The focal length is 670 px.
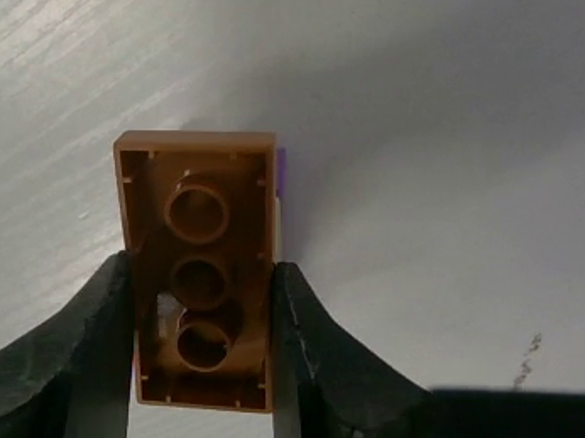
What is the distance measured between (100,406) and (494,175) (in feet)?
0.435

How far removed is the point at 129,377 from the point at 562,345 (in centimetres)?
15.0

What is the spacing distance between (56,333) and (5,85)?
102 mm

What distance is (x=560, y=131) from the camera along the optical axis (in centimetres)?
17.1

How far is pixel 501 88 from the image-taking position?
0.167 meters

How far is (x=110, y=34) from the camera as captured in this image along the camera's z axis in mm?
165

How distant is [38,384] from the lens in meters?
0.077

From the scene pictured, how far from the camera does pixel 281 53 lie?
0.542ft

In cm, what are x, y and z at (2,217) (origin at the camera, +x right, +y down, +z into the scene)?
(-8.5, 0.0, 18.9)

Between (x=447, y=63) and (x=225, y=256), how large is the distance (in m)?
0.074

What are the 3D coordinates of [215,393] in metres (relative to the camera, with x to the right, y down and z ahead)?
(-0.009, 0.020, 0.077)

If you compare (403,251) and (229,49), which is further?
(403,251)

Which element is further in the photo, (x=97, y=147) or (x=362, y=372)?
(x=97, y=147)

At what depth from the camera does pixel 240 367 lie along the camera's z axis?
87 mm

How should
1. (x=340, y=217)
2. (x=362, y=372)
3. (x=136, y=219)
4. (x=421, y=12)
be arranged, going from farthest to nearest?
1. (x=340, y=217)
2. (x=421, y=12)
3. (x=136, y=219)
4. (x=362, y=372)

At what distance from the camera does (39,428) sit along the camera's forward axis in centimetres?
4.0

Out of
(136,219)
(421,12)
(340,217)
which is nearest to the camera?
(136,219)

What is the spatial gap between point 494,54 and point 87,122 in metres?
0.106

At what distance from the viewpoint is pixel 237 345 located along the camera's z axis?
0.095 meters

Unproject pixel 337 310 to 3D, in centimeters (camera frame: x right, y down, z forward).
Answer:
(1.2, 2.6, 19.5)

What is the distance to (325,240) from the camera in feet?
0.612

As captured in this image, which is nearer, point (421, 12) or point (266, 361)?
point (266, 361)

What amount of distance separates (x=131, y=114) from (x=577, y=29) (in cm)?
11.2
